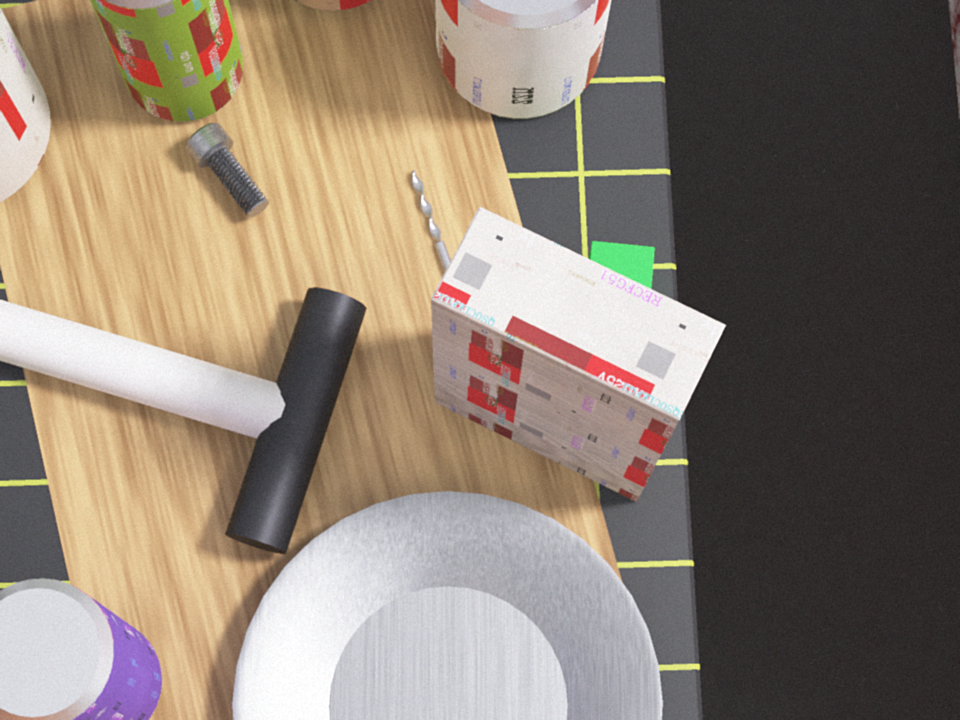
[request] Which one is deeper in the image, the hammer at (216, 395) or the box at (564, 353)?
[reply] the hammer
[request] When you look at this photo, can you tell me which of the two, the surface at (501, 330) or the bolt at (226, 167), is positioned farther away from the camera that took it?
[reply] the bolt at (226, 167)
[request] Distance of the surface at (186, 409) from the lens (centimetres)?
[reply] ~86.3cm
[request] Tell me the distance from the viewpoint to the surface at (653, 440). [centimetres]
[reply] ~75.7cm
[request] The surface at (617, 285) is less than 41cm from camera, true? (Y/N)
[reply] N
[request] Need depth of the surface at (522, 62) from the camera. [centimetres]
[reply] ~84.7cm
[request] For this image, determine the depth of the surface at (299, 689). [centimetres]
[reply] ~84.7cm
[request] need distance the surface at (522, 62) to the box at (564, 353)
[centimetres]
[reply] ~17.8cm
